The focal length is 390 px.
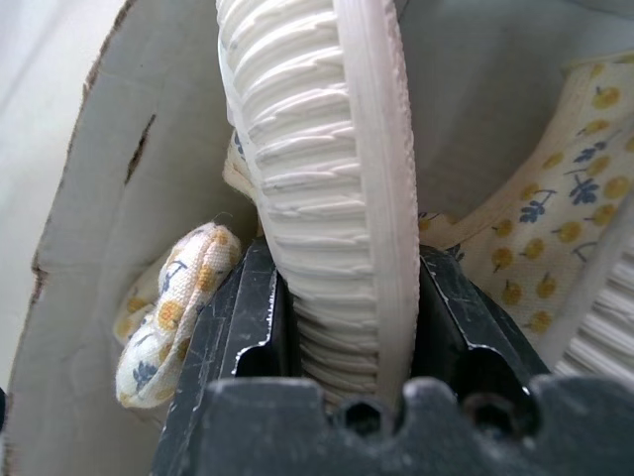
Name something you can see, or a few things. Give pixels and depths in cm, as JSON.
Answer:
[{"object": "shoe", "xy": [317, 178], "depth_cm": 5.8}]

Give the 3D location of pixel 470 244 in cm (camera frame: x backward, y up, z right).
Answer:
(-9.3, -0.2, 3.8)

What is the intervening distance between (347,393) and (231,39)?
64 millimetres

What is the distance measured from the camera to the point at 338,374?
7.0 centimetres

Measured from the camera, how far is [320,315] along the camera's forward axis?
0.065 meters

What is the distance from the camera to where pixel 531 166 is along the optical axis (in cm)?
8.8

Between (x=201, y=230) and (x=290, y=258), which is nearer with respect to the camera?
(x=290, y=258)

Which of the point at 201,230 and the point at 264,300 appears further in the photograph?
the point at 201,230

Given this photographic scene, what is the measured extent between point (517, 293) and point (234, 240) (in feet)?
0.202

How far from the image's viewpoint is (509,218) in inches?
3.45

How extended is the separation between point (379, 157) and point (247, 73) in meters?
0.025

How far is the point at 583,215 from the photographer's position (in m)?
0.076

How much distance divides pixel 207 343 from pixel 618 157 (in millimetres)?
84

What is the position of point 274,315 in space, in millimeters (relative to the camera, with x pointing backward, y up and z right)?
(-61, -12, -6)

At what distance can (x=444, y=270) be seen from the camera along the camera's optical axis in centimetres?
7.0

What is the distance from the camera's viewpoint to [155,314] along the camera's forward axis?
3.04 inches

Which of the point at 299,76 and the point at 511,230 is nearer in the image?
the point at 299,76

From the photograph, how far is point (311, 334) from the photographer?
2.69 inches
